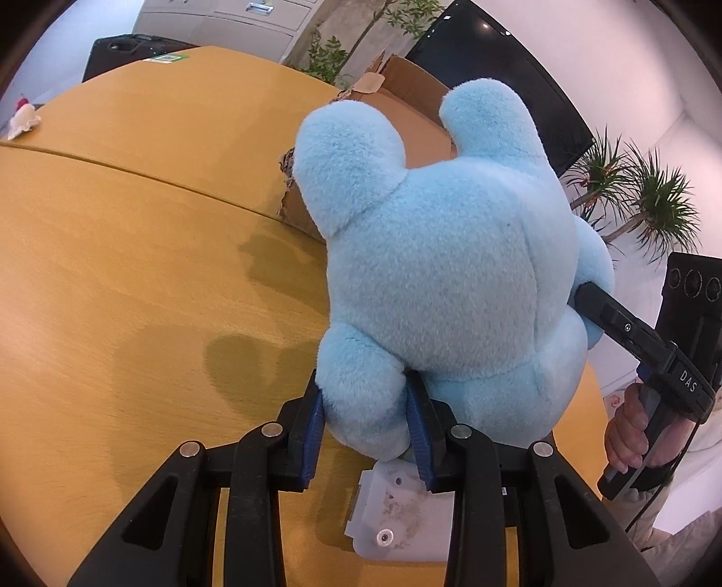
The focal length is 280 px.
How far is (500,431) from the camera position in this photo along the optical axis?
0.098m

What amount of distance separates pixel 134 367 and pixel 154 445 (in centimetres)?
4.5

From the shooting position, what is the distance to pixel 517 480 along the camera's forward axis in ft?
0.200

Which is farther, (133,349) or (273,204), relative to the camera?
(273,204)

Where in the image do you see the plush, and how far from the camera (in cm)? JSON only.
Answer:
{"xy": [451, 280], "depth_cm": 8.7}

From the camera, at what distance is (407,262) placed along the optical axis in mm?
88

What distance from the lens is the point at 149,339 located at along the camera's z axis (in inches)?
5.29

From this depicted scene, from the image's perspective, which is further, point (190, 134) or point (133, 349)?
point (190, 134)

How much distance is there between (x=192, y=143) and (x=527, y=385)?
35.1cm

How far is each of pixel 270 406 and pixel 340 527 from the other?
8.9 centimetres

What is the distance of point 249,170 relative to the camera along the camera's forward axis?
25.7cm

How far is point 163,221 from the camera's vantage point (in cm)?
17.5

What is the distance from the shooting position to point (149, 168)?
18.8cm

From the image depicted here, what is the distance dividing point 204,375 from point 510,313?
0.158 metres

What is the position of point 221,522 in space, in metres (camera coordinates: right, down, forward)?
(-0.070, 0.111, 0.101)

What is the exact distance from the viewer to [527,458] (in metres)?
0.063

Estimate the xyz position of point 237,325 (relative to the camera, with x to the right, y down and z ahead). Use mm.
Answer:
(-79, 13, 174)

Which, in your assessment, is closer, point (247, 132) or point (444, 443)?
point (444, 443)
